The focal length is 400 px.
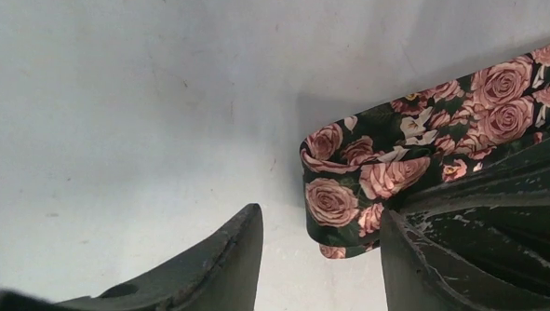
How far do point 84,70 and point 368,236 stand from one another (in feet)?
0.402

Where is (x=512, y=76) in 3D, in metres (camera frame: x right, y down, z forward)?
(0.121, -0.041, 0.192)

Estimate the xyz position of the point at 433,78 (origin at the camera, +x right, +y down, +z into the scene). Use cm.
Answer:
(7.7, -3.7, 18.8)

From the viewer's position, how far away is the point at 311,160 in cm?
15.9

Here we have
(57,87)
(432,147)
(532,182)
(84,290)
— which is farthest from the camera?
(432,147)

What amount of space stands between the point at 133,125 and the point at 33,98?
0.032 meters

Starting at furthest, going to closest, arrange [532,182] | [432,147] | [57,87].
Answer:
[432,147]
[57,87]
[532,182]

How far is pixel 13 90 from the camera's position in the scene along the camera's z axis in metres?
0.146

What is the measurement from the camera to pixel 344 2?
16.7 cm

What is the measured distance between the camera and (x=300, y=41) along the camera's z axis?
0.547ft

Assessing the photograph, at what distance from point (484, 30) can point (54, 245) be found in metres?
0.212

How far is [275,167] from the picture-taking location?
0.585 feet

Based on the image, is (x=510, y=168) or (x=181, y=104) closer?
(x=510, y=168)

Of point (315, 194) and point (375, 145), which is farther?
point (375, 145)

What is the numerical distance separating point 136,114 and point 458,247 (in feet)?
0.438

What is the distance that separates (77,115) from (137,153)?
0.024m

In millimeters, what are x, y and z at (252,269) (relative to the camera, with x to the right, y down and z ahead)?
(-7, 36, 128)

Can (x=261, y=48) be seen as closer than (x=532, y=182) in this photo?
No

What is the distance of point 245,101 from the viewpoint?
0.549ft

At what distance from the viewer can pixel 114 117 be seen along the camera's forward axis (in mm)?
156

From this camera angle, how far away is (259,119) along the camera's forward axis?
0.171 m

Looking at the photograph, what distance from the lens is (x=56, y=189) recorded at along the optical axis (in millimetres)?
158
